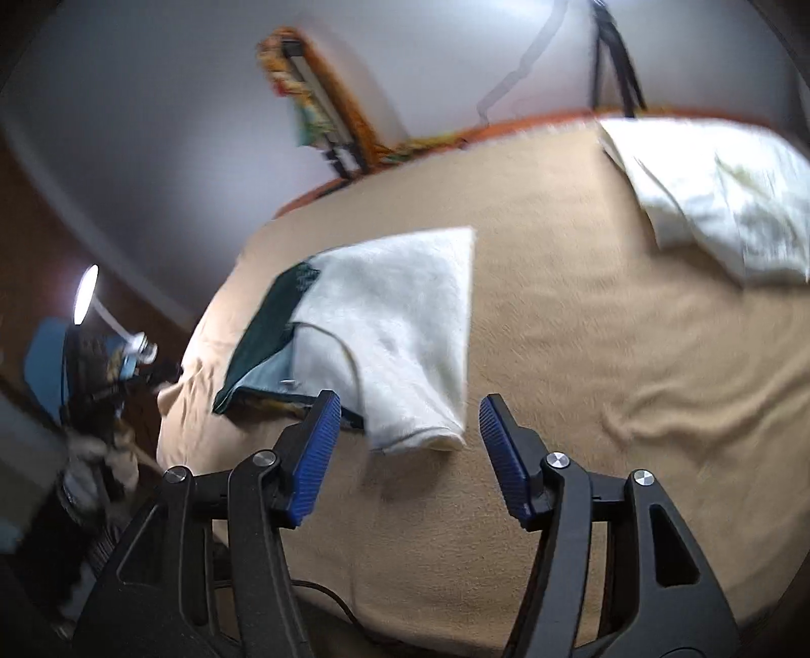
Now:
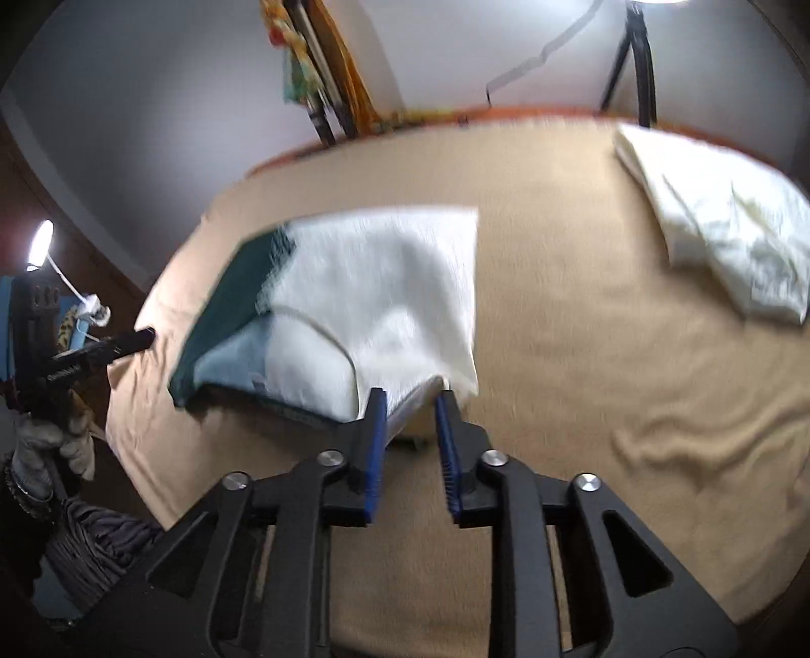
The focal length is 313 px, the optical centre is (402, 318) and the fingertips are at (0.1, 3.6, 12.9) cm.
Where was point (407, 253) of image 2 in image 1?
[409, 271]
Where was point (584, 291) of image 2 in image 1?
[572, 285]
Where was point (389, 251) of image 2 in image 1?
[395, 271]
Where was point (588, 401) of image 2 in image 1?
[576, 385]
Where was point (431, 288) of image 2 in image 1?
[429, 298]
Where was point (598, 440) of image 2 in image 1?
[587, 420]
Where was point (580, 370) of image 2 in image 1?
[569, 357]
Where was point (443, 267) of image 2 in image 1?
[441, 280]
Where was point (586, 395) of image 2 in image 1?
[575, 379]
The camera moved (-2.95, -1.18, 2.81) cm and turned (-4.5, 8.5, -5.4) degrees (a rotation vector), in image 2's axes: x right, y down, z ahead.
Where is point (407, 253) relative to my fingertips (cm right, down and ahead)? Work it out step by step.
Match in image 1: (409, 271)
Lens distortion: small
Without the rotation = (409, 271) rotated by (4.5, -8.5, 5.4) degrees = (368, 244)
Disparity in x = 368 - 407 = -39 px
Pixels from centre = 368 - 402 = -34 px
Depth = (focal length * move right - pixels from centre * move ahead) / disparity = (313 * (-2.95) - (-34) * 2.81) / (-39) = (-923.35 - (-95.54)) / (-39) = -827.81 / (-39) = 21.2 cm
Right of the camera = (x - centre x) * depth / focal length = (407 - 402) * 21.2 / 313 = 0.3 cm
Down from the camera = (y - centre y) * depth / focal length = (253 - 318) * 21.2 / 313 = -4.4 cm
From the fingertips = (right, down, depth) - fingertips = (0.3, -4.4, 21.2) - (0.1, 3.6, 12.9) = (0.2, -8.0, 8.3) cm
Would closing now pinch that exact spot? no
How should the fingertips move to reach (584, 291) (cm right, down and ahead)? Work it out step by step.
Match in image 1: (572, 285)
Lens distortion: too large to triangulate
Depth ~ 18.1 cm
Right of the camera ~ 12.0 cm
Down from the camera ~ -1.8 cm
From the fingertips = (right, down, depth) - fingertips = (12.0, -1.8, 18.1) - (0.1, 3.6, 12.9) = (11.9, -5.4, 5.2) cm
Would closing now pinch that exact spot? no
